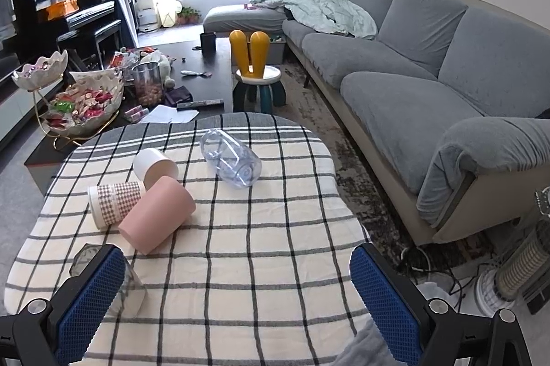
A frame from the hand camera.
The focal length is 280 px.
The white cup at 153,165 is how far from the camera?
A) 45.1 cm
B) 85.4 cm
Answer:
A)
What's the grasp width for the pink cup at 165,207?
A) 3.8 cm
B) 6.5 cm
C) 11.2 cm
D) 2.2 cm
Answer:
B)
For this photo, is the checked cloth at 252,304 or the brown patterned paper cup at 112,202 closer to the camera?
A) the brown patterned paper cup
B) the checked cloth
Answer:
B)
